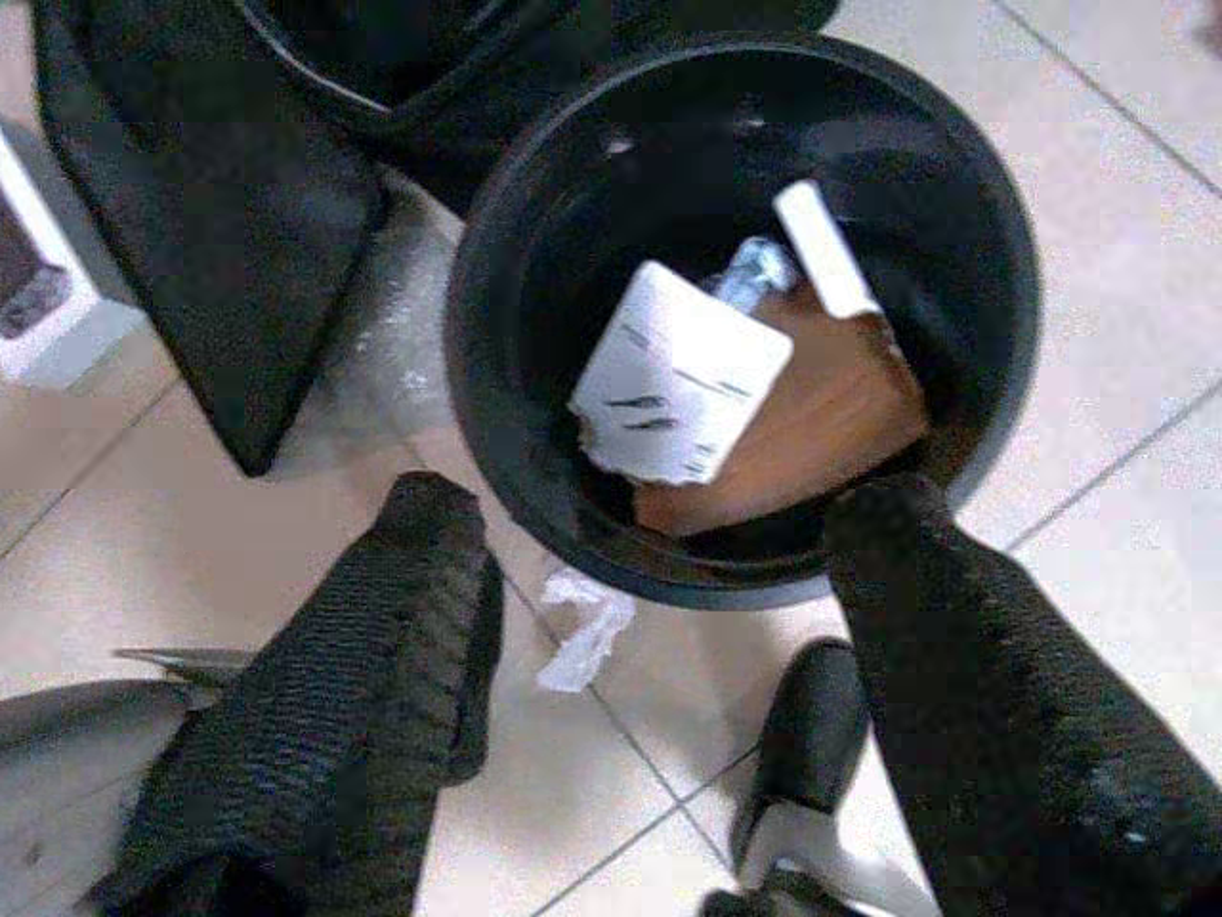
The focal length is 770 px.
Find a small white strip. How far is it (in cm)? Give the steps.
Position in the image: (823, 247)
Opposite edges: (789, 186), (855, 315)
Apparent size = sqrt((855 - 789)^2 + (315 - 186)^2) = 145 px
Actual size: about 7.6 cm
Distance = focal length * actual size / apparent size = 770 * 7.6 / 145 = 40.4 cm
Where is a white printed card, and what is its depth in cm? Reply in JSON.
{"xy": [680, 375], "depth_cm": 42.6}
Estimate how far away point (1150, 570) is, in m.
0.52
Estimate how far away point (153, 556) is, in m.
0.66
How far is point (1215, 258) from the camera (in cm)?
53.3
